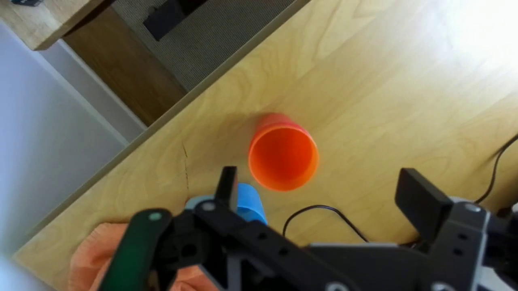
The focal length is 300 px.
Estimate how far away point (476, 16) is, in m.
0.373
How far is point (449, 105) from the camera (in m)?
0.413
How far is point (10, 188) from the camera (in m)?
0.631
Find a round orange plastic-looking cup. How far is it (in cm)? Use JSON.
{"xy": [283, 152], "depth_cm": 40.3}
